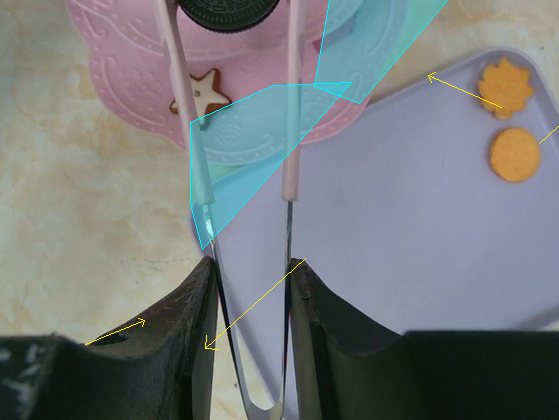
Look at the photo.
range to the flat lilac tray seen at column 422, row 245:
313mm
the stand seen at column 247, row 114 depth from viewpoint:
307mm
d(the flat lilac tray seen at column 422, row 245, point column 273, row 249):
122mm
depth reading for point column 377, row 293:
311mm
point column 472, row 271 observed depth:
314mm
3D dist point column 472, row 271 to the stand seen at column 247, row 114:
225mm
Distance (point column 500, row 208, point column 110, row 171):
324mm
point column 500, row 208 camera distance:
315mm
